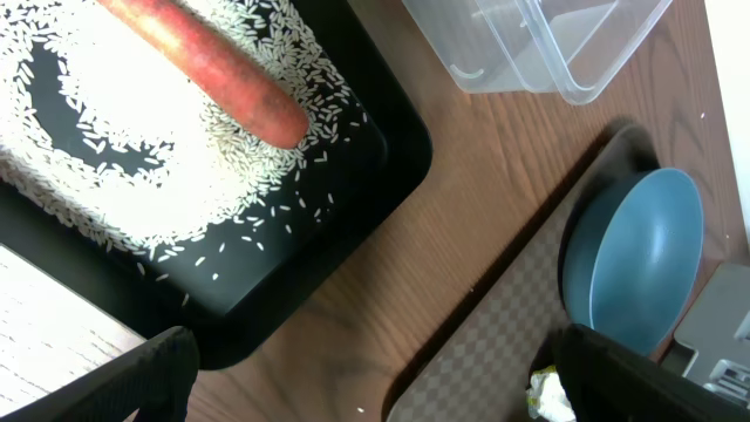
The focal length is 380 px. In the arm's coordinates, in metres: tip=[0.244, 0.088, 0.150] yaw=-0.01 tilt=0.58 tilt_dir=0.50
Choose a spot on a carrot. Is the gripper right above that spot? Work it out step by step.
Carrot: at (236, 82)
Spot straight below the gripper: (248, 225)
Gap right in the image ≈ -0.008 m
Gap up in the image ≈ 0.079 m
Image right, in the arm's axes = (cos(yaw), sin(yaw)) = (cos(-0.01), sin(-0.01)) = (1.000, -0.010)
Image up, in the arm's axes = (-sin(yaw), cos(yaw)) = (0.010, 1.000)
Move = gap right * image right + gap up * image up = -0.008 * (1.000, -0.010) + 0.079 * (0.010, 1.000) = (-0.007, 0.079) m
New position = tip + move = (0.244, 0.088) + (-0.007, 0.079) = (0.237, 0.167) m
Length of the move = sqrt((-0.007)^2 + 0.079^2) = 0.079 m
Lined up (within 0.02 m)? 0.079 >= 0.02, so no
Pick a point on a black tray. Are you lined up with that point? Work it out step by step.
Black tray: at (236, 310)
Spot straight below the gripper: (248, 225)
Gap right in the image ≈ -0.010 m
Gap up in the image ≈ -0.051 m
Image right, in the arm's axes = (cos(yaw), sin(yaw)) = (cos(-0.01), sin(-0.01)) = (1.000, -0.010)
Image up, in the arm's axes = (-sin(yaw), cos(yaw)) = (0.010, 1.000)
Move = gap right * image right + gap up * image up = -0.010 * (1.000, -0.010) + (-0.051) * (0.010, 1.000) = (-0.011, -0.051) m
New position = tip + move = (0.244, 0.088) + (-0.011, -0.051) = (0.233, 0.037) m
Length of the move = sqrt((-0.011)^2 + (-0.051)^2) = 0.052 m
Lined up (within 0.02 m)? 0.052 >= 0.02, so no
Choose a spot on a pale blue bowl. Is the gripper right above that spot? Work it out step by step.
Pale blue bowl: at (636, 239)
Spot straight below the gripper: (248, 225)
Gap right in the image ≈ 0.415 m
Gap up in the image ≈ -0.056 m
Image right, in the arm's axes = (cos(yaw), sin(yaw)) = (cos(-0.01), sin(-0.01)) = (1.000, -0.010)
Image up, in the arm's axes = (-sin(yaw), cos(yaw)) = (0.010, 1.000)
Move = gap right * image right + gap up * image up = 0.415 * (1.000, -0.010) + (-0.056) * (0.010, 1.000) = (0.414, -0.060) m
New position = tip + move = (0.244, 0.088) + (0.414, -0.060) = (0.658, 0.028) m
Length of the move = sqrt(0.414^2 + (-0.060)^2) = 0.418 m
Lined up (within 0.02 m)? 0.418 >= 0.02, so no
